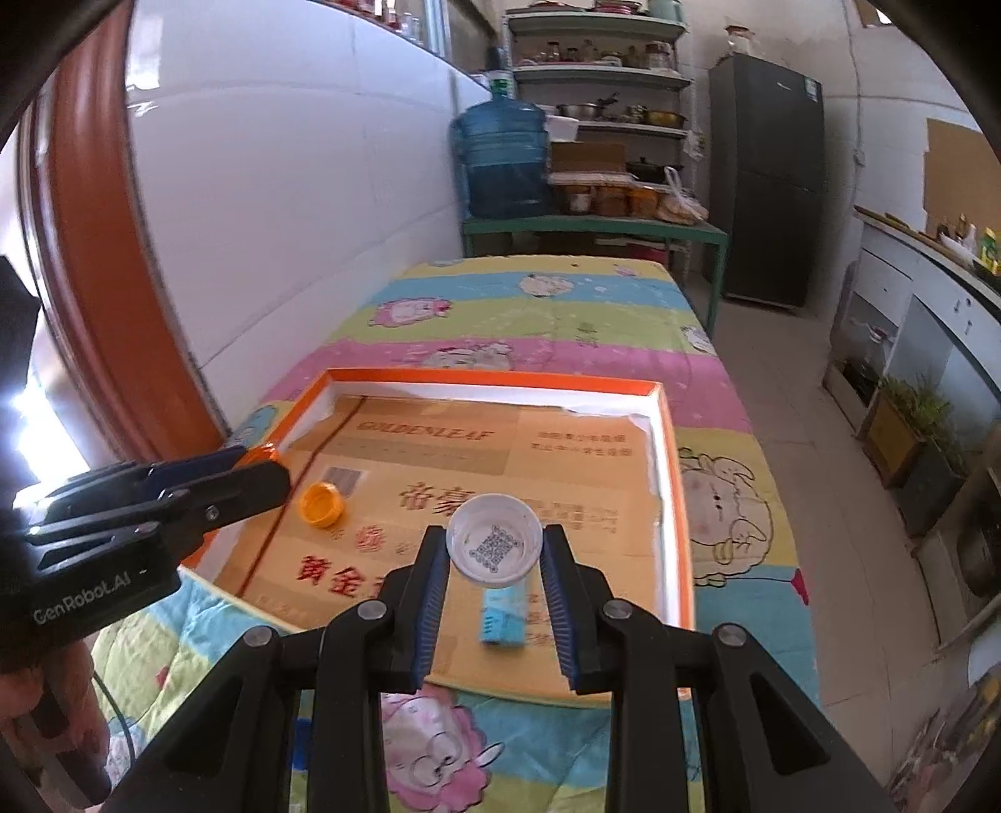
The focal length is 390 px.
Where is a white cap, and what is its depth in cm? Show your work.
Pixel: (495, 535)
Edge pixels: (456, 511), (531, 566)
Span in the image = sqrt((531 - 456)^2 + (566 - 511)^2) = 93 px
Real span ≈ 3.0 cm
Depth = focal length * real span / span in the image = 390 * 3.0 / 93 = 12.6 cm
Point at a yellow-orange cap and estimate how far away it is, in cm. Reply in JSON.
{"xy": [321, 503], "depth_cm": 24.0}
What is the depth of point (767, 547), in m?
0.194
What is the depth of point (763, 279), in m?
1.631
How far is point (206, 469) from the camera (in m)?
0.133
